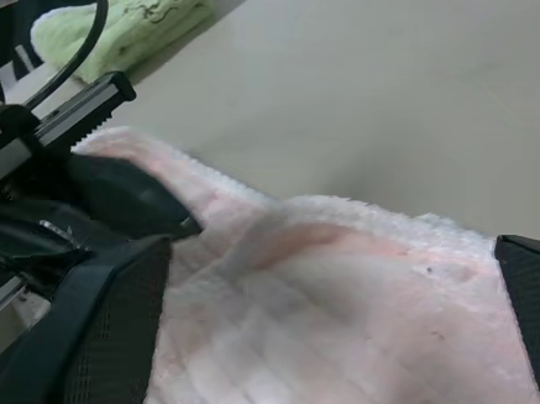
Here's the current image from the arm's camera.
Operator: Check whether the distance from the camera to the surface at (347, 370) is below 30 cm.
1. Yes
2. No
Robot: 1.
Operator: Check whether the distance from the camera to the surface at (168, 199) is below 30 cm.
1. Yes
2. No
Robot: 1.
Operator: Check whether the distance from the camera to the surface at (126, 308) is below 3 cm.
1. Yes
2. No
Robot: 2.
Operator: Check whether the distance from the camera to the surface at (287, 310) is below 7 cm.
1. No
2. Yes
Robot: 1.
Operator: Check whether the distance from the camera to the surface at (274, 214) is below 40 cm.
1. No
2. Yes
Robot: 2.
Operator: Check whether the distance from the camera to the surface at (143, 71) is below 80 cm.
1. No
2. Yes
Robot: 2.
